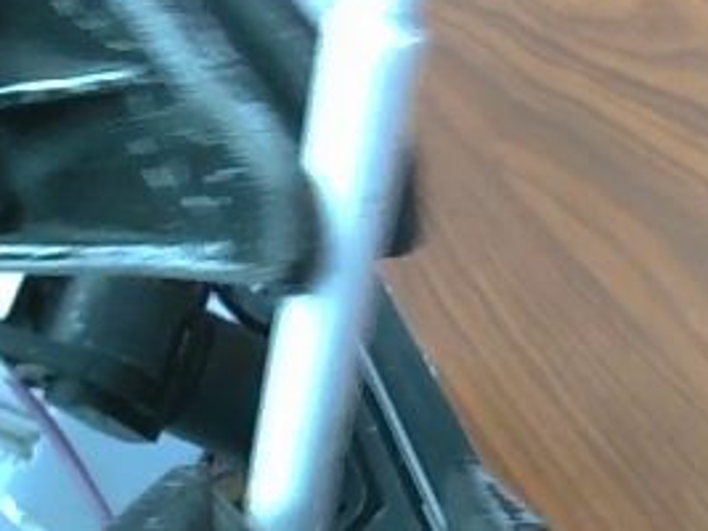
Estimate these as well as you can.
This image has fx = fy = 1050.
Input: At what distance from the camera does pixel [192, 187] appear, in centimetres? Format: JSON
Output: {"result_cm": 12.2}
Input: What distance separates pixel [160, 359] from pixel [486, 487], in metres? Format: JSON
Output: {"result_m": 0.318}
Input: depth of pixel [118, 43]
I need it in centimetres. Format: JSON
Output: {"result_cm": 12.9}
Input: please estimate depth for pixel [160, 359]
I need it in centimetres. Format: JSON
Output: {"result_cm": 43.6}
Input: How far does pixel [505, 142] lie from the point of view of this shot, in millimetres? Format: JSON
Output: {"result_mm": 494}
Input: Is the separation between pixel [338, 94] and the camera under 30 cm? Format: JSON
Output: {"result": true}
